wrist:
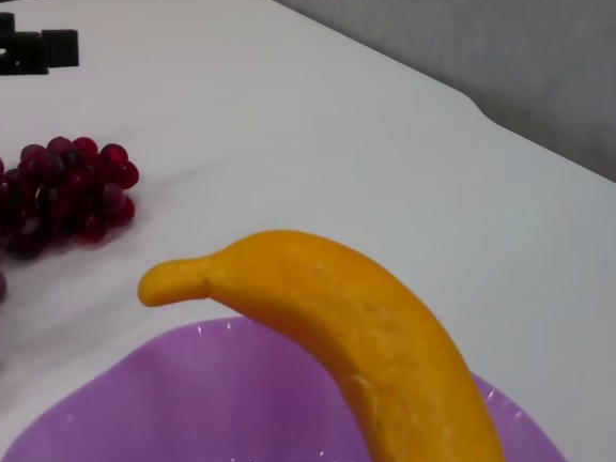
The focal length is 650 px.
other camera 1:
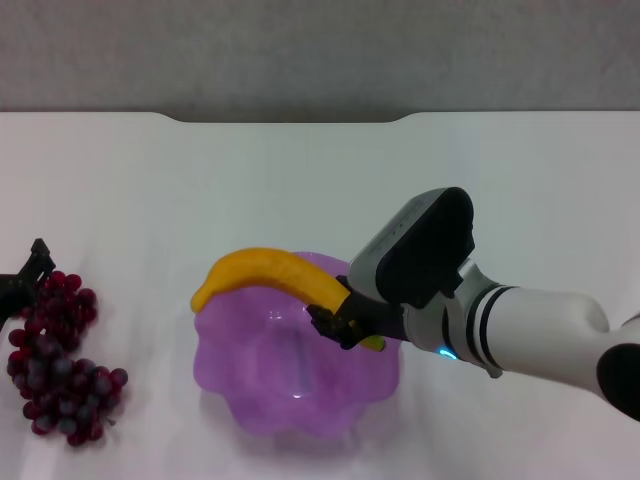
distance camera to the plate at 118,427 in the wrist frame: 27.9cm
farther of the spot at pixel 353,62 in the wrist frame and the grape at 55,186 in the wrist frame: the spot at pixel 353,62 in the wrist frame
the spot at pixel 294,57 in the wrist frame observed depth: 66.0cm
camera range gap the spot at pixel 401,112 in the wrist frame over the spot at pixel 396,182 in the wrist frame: 9.0cm
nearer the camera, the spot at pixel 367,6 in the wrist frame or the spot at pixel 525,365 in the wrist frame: the spot at pixel 525,365 in the wrist frame
